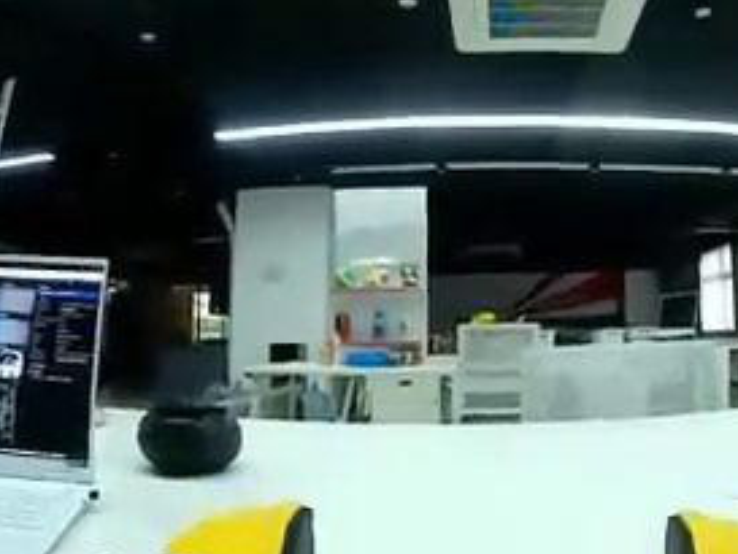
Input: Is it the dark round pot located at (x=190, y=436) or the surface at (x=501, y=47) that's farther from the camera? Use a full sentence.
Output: Between the dark round pot located at (x=190, y=436) and the surface at (x=501, y=47), the greater distance from the camera belongs to the surface at (x=501, y=47).
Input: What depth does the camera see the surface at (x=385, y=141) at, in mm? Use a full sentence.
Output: From the lens, the surface at (x=385, y=141) is about 4841 millimeters away.
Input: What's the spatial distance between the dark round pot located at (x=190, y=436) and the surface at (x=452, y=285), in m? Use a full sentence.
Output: A straight line from the dark round pot located at (x=190, y=436) to the surface at (x=452, y=285) would be 4.839 meters long.
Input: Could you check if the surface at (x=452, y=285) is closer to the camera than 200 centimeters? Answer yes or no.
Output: no
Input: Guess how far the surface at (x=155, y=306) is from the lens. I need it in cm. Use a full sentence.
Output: The surface at (x=155, y=306) has a depth from the camera of 542.4 centimeters.
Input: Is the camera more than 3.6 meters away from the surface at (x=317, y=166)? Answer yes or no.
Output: yes
